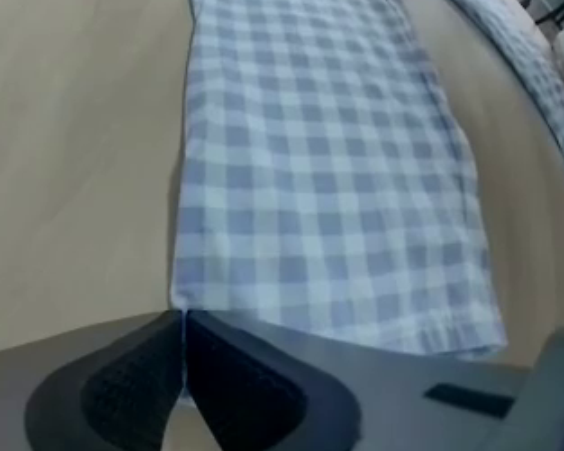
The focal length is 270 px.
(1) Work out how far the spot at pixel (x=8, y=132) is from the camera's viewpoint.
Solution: Roughly 0.095 m.
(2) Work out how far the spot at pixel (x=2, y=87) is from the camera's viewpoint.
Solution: Roughly 0.096 m.
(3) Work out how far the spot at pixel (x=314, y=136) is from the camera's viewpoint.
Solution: Roughly 0.147 m.
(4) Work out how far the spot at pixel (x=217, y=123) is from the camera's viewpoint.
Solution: Roughly 0.133 m.
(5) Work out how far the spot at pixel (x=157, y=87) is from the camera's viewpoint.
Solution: Roughly 0.131 m.
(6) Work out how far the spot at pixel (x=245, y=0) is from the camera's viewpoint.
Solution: Roughly 0.167 m.
